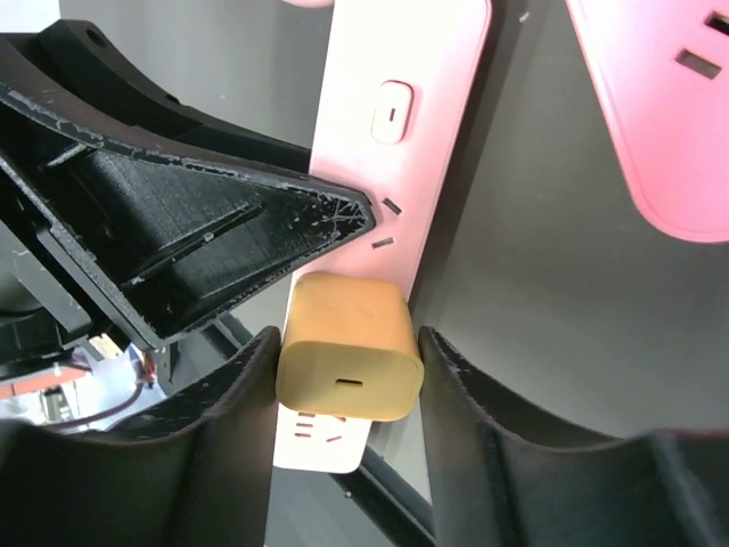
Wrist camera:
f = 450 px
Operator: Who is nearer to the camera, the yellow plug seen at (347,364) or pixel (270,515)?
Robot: From the camera's viewpoint, the closer of the yellow plug seen at (347,364) and pixel (270,515) is the yellow plug seen at (347,364).
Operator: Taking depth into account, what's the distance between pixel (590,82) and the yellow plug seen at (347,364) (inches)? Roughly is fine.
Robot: The estimated distance from the yellow plug seen at (347,364) to pixel (590,82) is 4 in.
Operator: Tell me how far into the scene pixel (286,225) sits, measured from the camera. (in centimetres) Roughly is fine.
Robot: The range from the camera to pixel (286,225) is 14 cm.
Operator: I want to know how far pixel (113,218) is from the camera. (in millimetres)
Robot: The range from the camera to pixel (113,218) is 137 mm.
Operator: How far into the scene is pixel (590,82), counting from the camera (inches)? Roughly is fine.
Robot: Relative to the camera, pixel (590,82) sits at a depth of 5 in.
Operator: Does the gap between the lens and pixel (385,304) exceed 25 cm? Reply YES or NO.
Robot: NO
